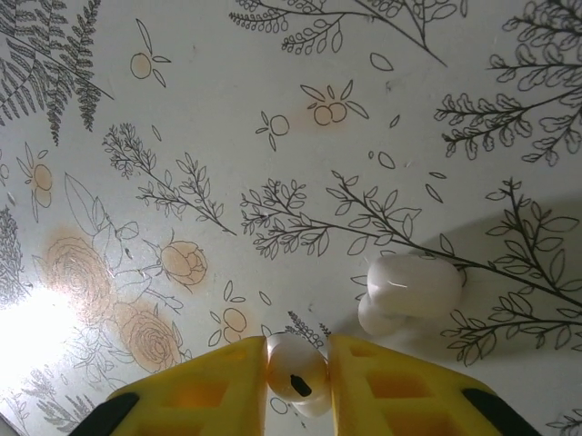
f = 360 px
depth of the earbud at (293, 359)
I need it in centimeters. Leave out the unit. 8.9
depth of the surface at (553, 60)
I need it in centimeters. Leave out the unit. 7.3
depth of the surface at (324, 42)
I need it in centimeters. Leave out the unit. 9.0
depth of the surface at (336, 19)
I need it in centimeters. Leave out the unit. 8.8
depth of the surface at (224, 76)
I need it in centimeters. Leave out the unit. 10.2
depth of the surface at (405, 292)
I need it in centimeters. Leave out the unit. 8.2
